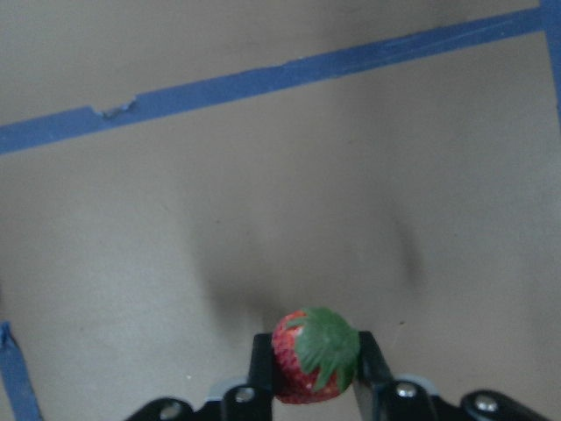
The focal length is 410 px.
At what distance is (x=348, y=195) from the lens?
0.541 feet

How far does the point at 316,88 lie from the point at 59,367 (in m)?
0.147

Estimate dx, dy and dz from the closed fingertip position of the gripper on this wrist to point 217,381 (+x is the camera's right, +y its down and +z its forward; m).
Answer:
(-0.037, 0.009, 0.000)

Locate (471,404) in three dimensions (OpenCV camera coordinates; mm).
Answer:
(49, 50, 104)

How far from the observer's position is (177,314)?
0.524 ft

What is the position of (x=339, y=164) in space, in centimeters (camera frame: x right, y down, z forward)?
(2.3, -1.9, 16.4)

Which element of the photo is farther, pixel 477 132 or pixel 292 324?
pixel 477 132

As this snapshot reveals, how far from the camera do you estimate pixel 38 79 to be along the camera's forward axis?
14.8 centimetres

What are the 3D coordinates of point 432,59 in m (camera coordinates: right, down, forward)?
(0.061, -0.062, 0.165)

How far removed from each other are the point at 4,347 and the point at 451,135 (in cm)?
19.4

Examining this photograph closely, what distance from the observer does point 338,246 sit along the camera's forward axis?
0.166m

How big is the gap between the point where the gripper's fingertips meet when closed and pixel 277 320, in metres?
0.020

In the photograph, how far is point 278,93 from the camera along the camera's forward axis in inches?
6.25

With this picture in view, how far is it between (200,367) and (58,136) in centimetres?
10.4

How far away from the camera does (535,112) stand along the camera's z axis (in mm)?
172

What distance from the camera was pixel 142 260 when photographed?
0.515 ft

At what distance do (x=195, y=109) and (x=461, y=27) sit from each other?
0.113 metres

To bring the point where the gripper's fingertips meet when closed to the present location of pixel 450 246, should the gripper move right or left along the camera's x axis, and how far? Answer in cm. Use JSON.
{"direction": "right", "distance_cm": 5.9}

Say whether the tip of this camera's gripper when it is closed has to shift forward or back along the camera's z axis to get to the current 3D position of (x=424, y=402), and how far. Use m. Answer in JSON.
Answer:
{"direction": "back", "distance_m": 0.052}

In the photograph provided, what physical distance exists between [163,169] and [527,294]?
0.534ft

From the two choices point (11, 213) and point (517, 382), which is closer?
point (11, 213)

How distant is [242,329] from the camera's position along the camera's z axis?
0.163m

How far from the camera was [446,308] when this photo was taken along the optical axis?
173 mm

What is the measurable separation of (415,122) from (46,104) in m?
0.142
